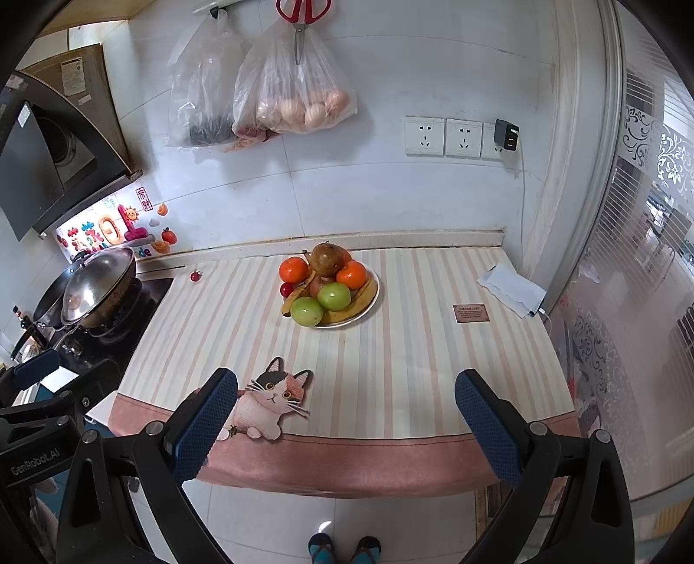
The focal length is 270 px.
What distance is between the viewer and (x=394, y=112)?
18.13 inches

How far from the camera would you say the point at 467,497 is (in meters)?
0.803

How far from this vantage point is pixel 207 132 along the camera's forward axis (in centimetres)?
39.0

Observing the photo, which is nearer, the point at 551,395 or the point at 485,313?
the point at 551,395

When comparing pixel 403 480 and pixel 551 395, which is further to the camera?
pixel 551 395

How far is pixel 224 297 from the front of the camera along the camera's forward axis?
0.648 meters

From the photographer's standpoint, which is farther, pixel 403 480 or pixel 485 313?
pixel 485 313

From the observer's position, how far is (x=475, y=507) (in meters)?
0.762

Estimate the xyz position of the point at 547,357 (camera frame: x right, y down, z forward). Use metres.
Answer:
(0.408, 0.126, 0.423)

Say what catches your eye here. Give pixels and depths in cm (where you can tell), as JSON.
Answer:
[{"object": "brownish pear", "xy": [327, 257], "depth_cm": 50.7}, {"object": "lidded wok", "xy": [97, 289]}, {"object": "folded white paper", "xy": [512, 290], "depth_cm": 53.7}, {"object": "small brown card", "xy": [470, 313], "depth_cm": 53.1}, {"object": "white plate", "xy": [376, 297], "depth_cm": 54.4}]

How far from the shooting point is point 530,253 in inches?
22.09

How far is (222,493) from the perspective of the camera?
0.895 m

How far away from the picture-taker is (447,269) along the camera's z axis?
0.630m

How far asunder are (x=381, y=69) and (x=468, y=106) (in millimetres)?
197

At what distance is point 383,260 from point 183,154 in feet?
1.940

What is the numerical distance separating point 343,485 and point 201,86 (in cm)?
70.2

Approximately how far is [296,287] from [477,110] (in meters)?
0.562

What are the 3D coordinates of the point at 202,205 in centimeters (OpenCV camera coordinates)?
(-39.4, -24.7, 63.9)
